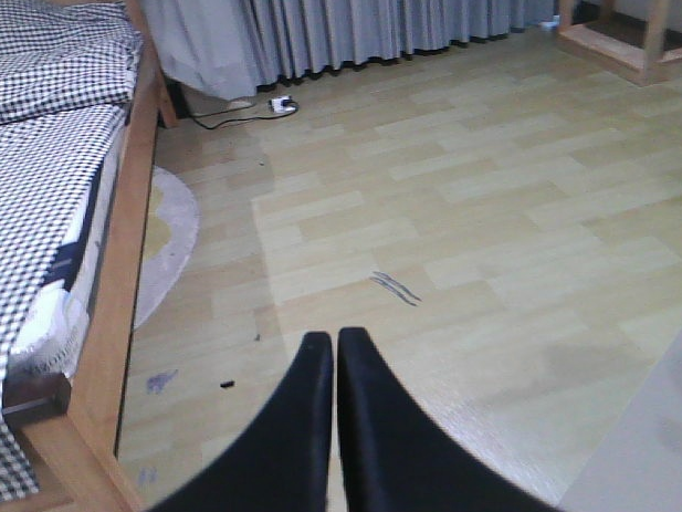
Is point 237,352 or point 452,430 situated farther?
point 237,352

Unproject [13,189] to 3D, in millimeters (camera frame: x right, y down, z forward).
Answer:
(-715, -145, 1191)

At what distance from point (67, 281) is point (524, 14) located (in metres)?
2.914

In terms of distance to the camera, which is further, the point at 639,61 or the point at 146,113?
the point at 639,61

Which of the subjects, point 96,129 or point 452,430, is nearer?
point 452,430

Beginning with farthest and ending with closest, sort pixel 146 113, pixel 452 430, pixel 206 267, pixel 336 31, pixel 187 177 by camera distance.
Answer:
pixel 336 31
pixel 187 177
pixel 146 113
pixel 206 267
pixel 452 430

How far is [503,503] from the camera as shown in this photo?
0.062 m

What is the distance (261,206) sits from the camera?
1.961 m

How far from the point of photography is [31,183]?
1.208 metres

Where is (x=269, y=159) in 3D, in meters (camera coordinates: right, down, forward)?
(-0.297, -0.398, 2.249)

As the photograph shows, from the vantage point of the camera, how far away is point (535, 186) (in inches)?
72.10

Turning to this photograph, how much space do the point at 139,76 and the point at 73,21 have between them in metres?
0.470

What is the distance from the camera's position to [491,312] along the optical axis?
1410mm

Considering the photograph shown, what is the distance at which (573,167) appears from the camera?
6.226 ft

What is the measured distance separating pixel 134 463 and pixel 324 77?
7.470ft

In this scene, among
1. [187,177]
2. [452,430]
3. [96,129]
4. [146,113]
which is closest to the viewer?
[452,430]

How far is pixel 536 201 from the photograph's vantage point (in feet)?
5.774

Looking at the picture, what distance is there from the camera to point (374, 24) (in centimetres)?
285.4

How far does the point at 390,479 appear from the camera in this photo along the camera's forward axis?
67mm

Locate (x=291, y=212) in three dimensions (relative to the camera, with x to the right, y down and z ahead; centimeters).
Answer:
(-17.3, -15.0, 190.1)

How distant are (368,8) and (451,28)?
48.2 centimetres

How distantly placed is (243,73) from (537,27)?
1708mm

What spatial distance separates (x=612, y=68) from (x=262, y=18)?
164.8cm
